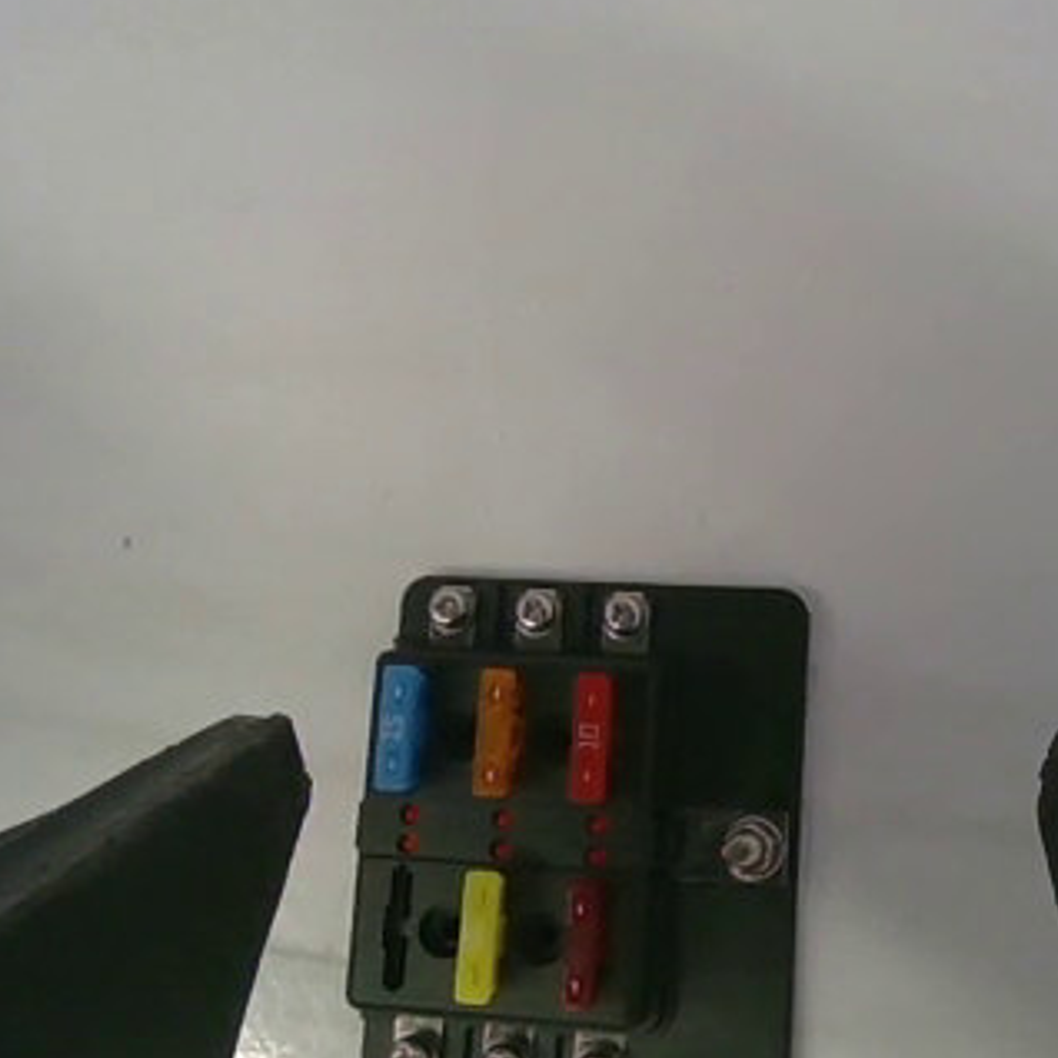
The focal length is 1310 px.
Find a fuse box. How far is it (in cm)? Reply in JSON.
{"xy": [587, 750], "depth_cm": 19.3}
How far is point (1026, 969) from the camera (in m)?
0.207
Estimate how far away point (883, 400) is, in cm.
22.4
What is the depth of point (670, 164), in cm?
23.6
